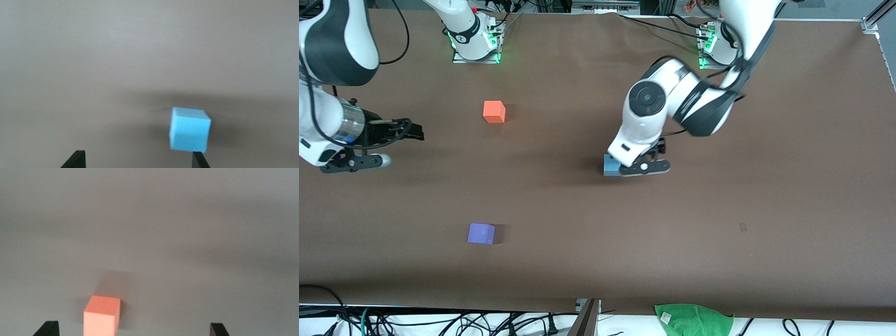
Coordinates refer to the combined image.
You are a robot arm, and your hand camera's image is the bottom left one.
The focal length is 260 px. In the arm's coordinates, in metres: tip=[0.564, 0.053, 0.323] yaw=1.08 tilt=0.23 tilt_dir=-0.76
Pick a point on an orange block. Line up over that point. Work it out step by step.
Orange block: pixel (102, 319)
Spot straight below the gripper: (156, 208)
Gap right in the picture ≈ -0.104 m
Gap up in the picture ≈ -0.207 m
Picture right, in the arm's axes = (cos(yaw), sin(yaw)) = (cos(1.08), sin(1.08)) = (0.471, 0.882)
Picture up, in the arm's axes = (-sin(yaw), cos(yaw)) = (-0.882, 0.471)
Move = gap right * picture right + gap up * picture up = -0.104 * (0.471, 0.882) + (-0.207) * (-0.882, 0.471) = (0.134, -0.189) m
Goal = tip + move = (0.564, 0.053) + (0.134, -0.189) = (0.698, -0.136) m
Distance to move = sqrt(0.134^2 + (-0.189)^2) = 0.232 m
Lined up to begin with (within 0.02 m)? 0.232 >= 0.02, so no
